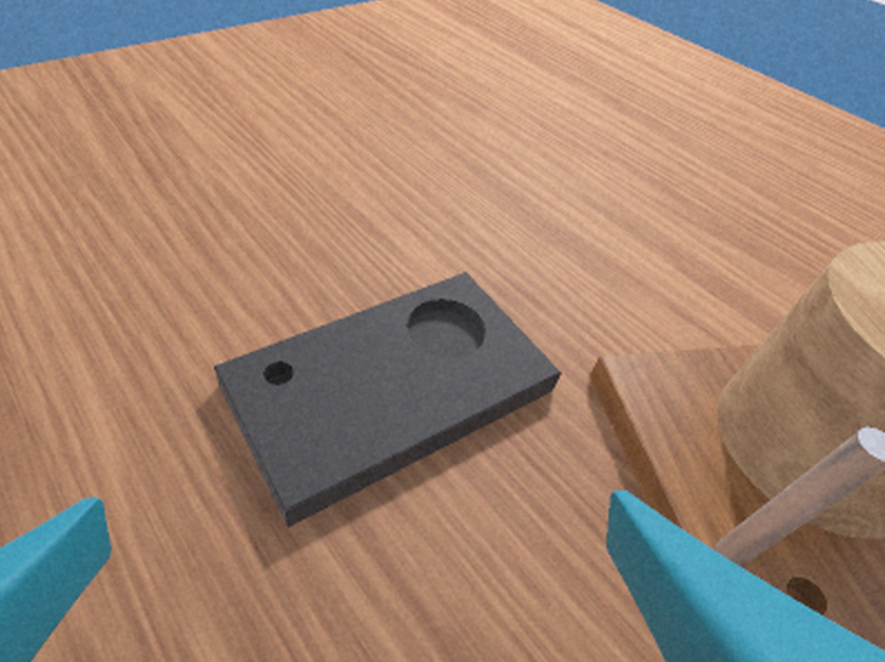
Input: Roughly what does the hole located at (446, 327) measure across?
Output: 24 mm.
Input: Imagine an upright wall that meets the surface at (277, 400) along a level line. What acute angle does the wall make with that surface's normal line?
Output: 0 deg.
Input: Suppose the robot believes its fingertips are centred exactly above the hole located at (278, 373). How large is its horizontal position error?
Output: 59 mm.
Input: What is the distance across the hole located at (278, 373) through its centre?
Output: 8 mm.
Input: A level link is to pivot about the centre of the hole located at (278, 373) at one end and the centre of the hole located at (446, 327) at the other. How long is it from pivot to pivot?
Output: 52 mm.
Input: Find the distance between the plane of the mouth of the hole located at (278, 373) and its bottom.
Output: 6 mm.
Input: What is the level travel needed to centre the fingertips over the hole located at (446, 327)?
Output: 78 mm.
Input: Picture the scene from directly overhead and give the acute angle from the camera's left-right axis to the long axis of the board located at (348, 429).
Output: 34 deg.
